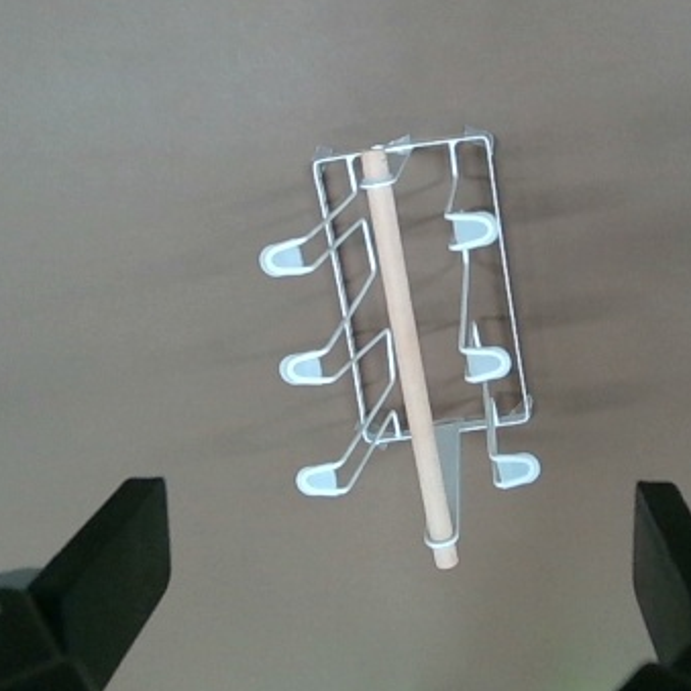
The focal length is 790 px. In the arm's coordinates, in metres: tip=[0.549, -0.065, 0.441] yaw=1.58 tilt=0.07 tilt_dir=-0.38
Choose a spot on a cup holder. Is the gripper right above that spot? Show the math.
Cup holder: at (404, 345)
Spot straight below the gripper: (453, 223)
Error right in the picture ≈ -0.023 m
Error up in the picture ≈ -0.042 m
Picture right, in the arm's axes = (cos(yaw), sin(yaw)) = (cos(1.58), sin(1.58)) = (-0.009, 1.000)
Picture up, in the arm's axes = (-sin(yaw), cos(yaw)) = (-1.000, -0.009)
Move = error right × picture right + error up × picture up = -0.023 × (-0.009, 1.000) + (-0.042) × (-1.000, -0.009) = (0.042, -0.023) m
Target = tip + move = (0.549, -0.065) + (0.042, -0.023) = (0.591, -0.088) m
Distance to move = √(0.042² + (-0.023)²) = 0.048 m
Lined up (within 0.02 m)? 0.048 ≥ 0.02, so no
